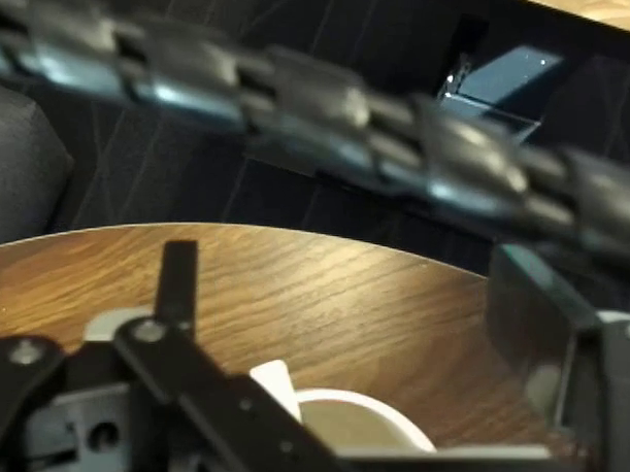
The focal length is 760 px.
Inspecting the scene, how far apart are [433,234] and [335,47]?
365 mm

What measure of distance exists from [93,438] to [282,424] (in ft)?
0.118

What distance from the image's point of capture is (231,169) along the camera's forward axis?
135.4 cm

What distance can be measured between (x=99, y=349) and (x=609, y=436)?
74 mm

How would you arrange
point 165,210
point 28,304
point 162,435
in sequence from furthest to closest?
point 165,210 > point 28,304 > point 162,435

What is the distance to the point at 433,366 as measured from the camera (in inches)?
14.08

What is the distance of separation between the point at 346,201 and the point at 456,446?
1.010 metres

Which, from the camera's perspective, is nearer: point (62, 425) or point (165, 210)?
point (62, 425)

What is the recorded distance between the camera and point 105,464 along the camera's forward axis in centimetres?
11.6

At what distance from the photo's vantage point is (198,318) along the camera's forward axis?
1.160ft

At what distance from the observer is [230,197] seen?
1.344m

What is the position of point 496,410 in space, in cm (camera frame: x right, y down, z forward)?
(7.9, 7.7, 35.6)

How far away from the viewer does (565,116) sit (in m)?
1.255

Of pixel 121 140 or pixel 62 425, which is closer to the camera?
pixel 62 425

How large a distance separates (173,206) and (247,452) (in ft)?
4.180

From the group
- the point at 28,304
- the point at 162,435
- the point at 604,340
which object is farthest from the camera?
the point at 28,304

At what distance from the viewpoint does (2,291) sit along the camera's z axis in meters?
0.349

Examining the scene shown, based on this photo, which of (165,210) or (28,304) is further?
(165,210)

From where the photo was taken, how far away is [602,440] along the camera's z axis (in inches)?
3.85

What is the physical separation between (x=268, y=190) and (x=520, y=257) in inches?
47.07

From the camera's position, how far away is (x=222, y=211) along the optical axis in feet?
4.386

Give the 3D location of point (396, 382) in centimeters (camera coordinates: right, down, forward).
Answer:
(3.6, 6.6, 35.5)

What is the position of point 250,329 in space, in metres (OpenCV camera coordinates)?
(-0.031, 0.044, 0.355)
